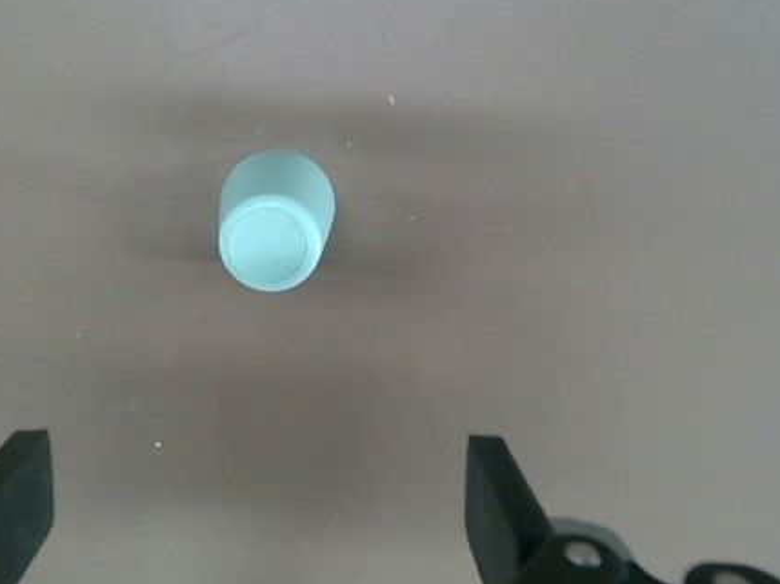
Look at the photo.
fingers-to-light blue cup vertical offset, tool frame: 0.031 m up
